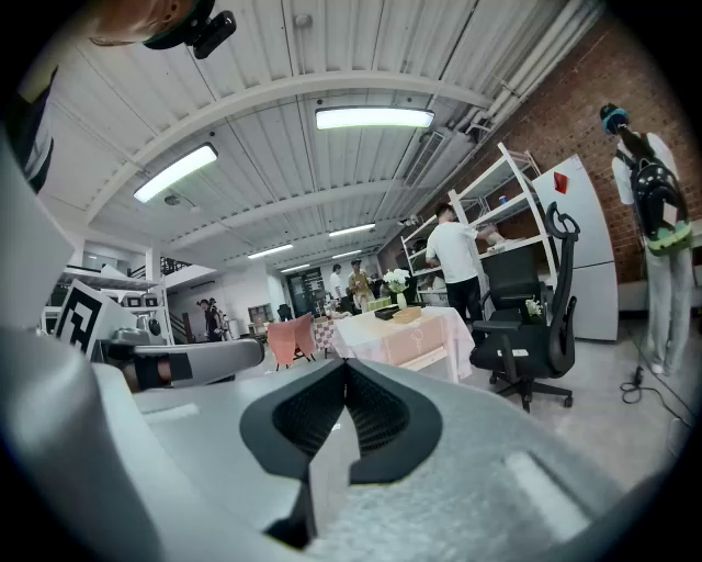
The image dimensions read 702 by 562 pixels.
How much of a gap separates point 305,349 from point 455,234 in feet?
7.671

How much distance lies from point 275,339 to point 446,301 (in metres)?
2.888

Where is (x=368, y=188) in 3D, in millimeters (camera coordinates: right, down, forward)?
(362, -1632, 2831)

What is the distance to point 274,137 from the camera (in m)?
1.492

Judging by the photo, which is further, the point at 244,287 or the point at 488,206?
the point at 244,287

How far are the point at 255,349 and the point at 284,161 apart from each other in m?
2.546

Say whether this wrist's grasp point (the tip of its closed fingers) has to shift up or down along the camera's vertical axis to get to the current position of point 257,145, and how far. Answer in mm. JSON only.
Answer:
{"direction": "up", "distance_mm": 1605}

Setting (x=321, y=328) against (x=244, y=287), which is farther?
(x=244, y=287)

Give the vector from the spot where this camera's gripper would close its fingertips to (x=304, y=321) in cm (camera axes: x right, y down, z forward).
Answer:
(-59.5, 55.4, 207.5)

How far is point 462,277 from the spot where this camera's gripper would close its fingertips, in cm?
183.6

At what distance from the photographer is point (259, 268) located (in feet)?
16.009

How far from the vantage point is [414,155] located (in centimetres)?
226.9

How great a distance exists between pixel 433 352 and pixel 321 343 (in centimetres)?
189.6

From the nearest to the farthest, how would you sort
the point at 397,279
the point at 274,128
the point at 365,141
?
the point at 397,279 < the point at 274,128 < the point at 365,141

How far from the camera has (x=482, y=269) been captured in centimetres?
182.1

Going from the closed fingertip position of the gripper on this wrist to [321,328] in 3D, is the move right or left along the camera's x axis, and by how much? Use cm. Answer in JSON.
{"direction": "left", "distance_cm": 39.1}

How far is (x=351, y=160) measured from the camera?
2224 millimetres

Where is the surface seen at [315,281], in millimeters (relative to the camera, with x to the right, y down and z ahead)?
(-1077, 158, 5323)

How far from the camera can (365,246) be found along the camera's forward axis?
544.1 cm

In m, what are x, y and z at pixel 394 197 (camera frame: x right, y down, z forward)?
(1.071, -1.857, 3.567)

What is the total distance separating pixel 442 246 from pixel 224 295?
5.905 metres

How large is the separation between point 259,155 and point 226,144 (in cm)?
43.5

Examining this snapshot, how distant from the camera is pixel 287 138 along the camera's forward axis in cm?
156.8

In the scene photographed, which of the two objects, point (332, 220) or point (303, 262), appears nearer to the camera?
point (332, 220)

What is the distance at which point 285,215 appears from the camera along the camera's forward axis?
3278 millimetres

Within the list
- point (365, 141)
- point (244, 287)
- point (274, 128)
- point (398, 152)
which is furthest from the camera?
point (244, 287)

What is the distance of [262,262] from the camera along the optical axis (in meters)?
4.902
